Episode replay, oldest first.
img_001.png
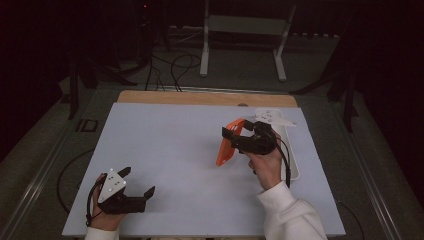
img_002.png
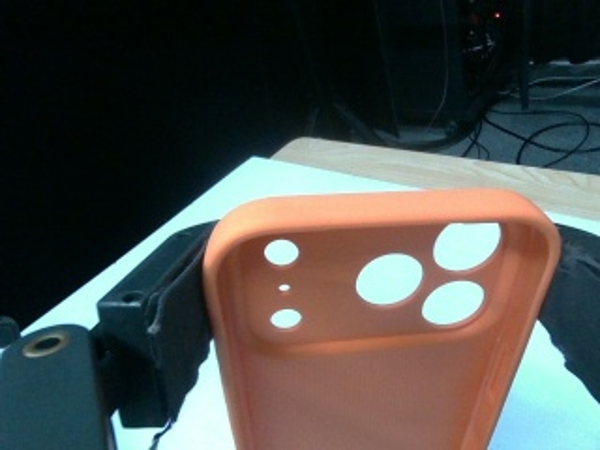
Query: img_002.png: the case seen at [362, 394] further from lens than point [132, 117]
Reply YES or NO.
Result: NO
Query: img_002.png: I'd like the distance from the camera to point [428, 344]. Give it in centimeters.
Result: 9.4 centimeters
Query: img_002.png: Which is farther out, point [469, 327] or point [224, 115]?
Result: Point [224, 115]
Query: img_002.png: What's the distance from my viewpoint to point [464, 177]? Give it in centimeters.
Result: 46.5 centimeters
